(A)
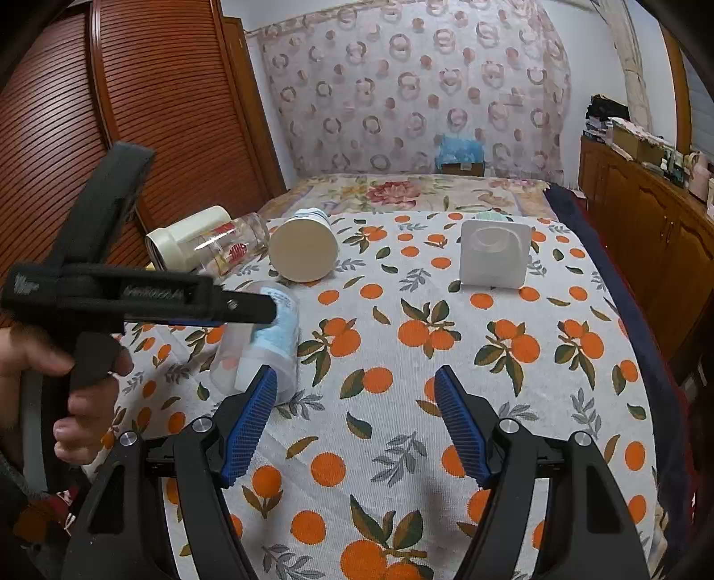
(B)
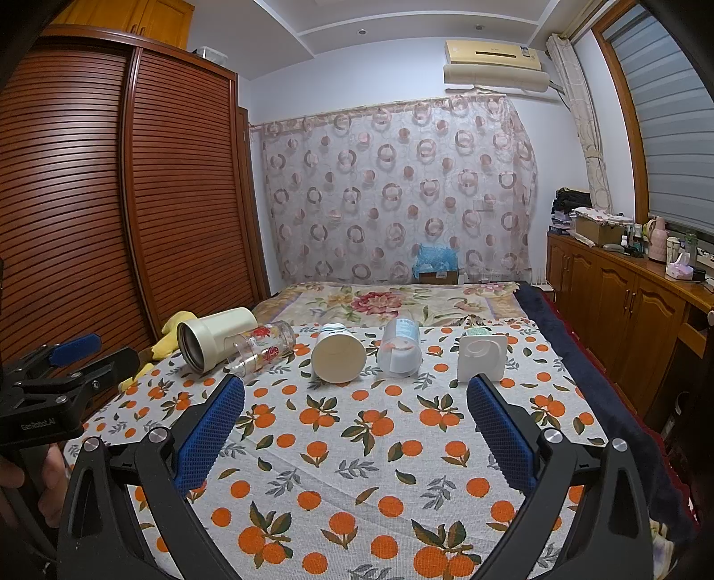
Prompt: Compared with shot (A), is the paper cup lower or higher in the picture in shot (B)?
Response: lower

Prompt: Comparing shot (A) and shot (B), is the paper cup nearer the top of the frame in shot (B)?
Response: no

